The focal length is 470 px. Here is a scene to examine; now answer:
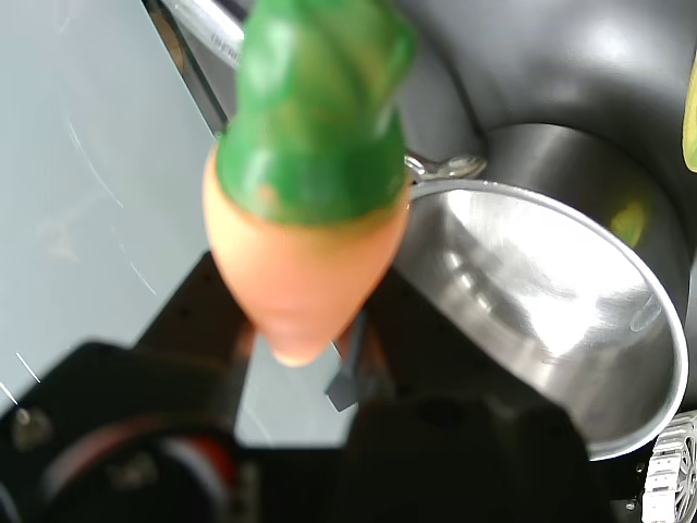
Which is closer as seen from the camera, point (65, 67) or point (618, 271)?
point (618, 271)

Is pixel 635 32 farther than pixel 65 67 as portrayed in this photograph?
No

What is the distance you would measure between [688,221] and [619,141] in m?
0.070

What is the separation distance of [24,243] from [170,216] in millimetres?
175

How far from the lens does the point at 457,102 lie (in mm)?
287

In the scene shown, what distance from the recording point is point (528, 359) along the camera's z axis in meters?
0.340

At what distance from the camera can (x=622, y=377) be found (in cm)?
26.9

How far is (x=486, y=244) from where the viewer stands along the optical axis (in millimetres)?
337

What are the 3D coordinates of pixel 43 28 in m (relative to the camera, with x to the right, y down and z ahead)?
(-0.322, -0.258, 0.365)

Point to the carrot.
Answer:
(305,184)

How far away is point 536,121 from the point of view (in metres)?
0.257

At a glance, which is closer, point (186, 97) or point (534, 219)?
point (534, 219)

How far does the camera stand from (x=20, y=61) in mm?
356

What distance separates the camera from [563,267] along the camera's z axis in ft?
0.993

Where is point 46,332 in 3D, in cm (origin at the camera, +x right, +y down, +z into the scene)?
(-31.0, 7.3, 41.5)

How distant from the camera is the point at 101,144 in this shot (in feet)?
1.438

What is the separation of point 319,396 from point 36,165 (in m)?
0.430

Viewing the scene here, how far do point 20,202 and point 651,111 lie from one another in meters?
0.539
